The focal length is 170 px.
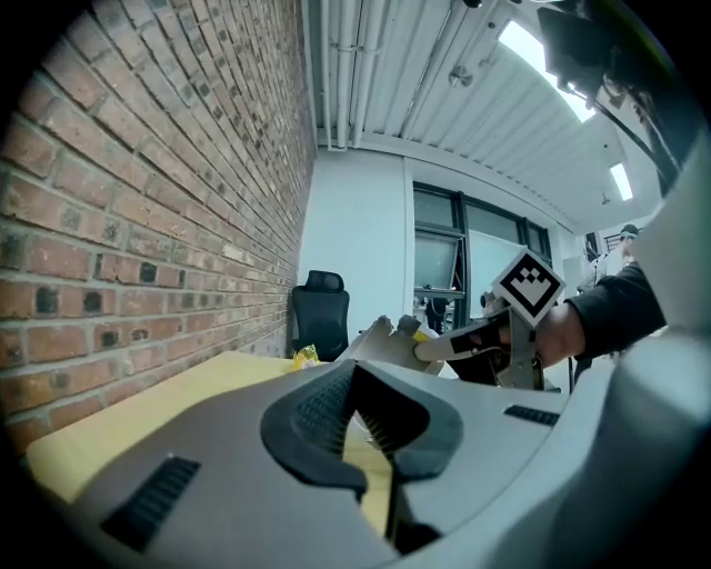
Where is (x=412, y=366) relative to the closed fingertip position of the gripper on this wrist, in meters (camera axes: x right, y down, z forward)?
(0.071, 0.060, 0.093)

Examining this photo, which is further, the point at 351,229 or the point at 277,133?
the point at 351,229

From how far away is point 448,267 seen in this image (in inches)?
84.60

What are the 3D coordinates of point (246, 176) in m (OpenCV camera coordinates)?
(-0.416, -0.407, 0.521)

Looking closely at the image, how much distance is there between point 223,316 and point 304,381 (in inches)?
23.93

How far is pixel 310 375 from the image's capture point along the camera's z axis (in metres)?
0.083

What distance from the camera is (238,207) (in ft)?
1.706

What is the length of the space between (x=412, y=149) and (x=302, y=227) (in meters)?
1.683

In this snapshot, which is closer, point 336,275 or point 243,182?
point 243,182

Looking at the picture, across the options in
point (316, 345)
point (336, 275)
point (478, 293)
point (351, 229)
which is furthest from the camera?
point (478, 293)

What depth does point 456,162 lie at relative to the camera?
70.31 inches

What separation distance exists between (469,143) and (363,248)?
200.8cm

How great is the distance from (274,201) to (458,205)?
2529 mm

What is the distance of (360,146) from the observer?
5.419 ft

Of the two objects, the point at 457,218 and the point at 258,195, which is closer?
the point at 258,195

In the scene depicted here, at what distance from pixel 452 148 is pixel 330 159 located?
1629mm

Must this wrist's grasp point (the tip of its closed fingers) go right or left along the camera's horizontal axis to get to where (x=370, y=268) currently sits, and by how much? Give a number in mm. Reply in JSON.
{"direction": "right", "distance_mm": 156}

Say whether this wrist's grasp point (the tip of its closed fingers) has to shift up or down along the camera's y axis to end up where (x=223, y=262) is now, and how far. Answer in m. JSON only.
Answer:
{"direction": "up", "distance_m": 0.116}

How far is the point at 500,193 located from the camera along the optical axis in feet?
6.517

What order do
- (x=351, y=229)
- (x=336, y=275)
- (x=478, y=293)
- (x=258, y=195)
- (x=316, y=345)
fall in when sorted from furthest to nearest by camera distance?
1. (x=478, y=293)
2. (x=351, y=229)
3. (x=336, y=275)
4. (x=316, y=345)
5. (x=258, y=195)

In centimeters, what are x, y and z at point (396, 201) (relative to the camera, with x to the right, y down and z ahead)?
(46.9, -88.0, 172.2)

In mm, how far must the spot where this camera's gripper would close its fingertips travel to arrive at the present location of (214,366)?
519

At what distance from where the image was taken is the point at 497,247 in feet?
7.226

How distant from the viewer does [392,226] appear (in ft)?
5.538

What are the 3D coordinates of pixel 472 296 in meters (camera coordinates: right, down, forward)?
(1.672, 0.211, 2.063)

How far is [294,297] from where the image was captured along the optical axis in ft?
4.057
